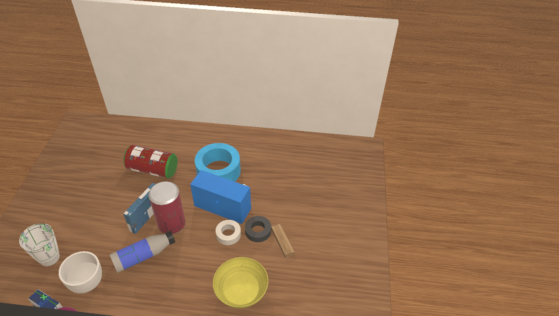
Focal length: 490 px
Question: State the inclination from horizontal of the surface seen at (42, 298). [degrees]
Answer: 0 deg

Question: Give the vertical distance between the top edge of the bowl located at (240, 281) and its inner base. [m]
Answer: 0.031 metres

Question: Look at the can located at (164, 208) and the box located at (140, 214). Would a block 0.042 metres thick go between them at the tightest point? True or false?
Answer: false

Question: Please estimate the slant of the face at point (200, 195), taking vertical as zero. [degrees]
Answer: 0 deg

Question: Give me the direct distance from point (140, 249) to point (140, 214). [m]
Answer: 0.094 metres

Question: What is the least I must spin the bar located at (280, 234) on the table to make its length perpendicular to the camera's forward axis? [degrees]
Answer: 67 deg

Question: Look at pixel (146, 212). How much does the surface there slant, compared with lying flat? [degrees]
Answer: 90 deg

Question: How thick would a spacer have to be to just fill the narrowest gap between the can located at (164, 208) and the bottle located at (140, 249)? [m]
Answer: 0.005 metres

